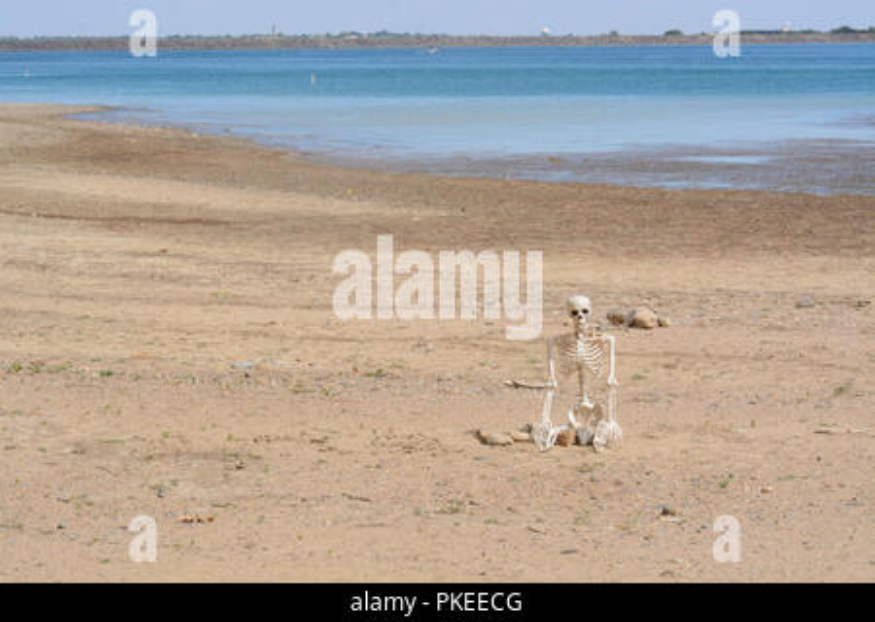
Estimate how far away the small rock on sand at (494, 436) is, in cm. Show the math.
Endpoints: (475, 436), (513, 441)
Actual size ≈ 26.5 cm
Apparent size = √((513 - 475)² + (441 - 436)²) = 38 px
Focal length ≈ 2830 px
Distance = focal length × actual size / apparent size = 2830 × 26.5 / 38 = 1973.6 cm
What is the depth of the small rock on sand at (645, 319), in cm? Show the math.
Endpoints: (629, 318), (658, 318)
Actual size ≈ 28.4 cm
Apparent size = 658 - 629 = 29 px
Distance = focal length × actual size / apparent size = 2830 × 28.4 / 29 = 2771.4 cm
